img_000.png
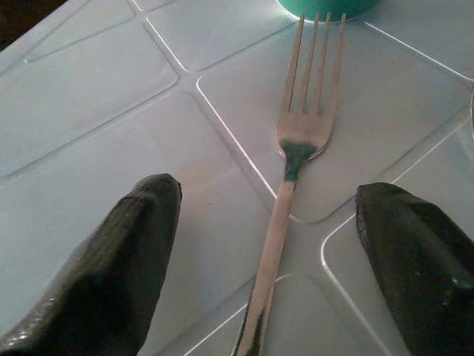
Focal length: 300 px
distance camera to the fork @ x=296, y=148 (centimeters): 12
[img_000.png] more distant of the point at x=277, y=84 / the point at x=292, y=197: point at x=277, y=84
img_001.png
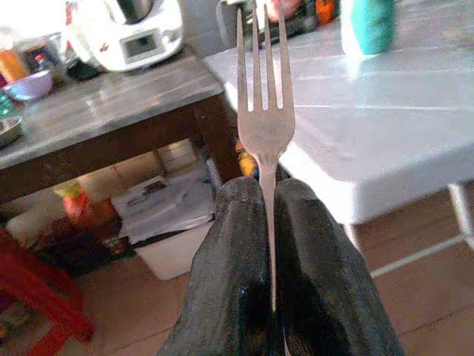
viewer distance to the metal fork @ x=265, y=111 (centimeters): 12
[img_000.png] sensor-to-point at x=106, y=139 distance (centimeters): 13
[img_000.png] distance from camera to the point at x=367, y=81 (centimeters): 14
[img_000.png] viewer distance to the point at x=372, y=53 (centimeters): 15
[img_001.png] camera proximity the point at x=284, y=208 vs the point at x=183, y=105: point at x=284, y=208
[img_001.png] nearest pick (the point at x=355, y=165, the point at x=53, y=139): point at x=355, y=165
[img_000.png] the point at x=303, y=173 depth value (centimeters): 12
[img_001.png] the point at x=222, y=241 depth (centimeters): 7
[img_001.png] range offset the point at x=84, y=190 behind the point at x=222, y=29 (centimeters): 19
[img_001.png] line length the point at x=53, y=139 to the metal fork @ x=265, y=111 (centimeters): 57
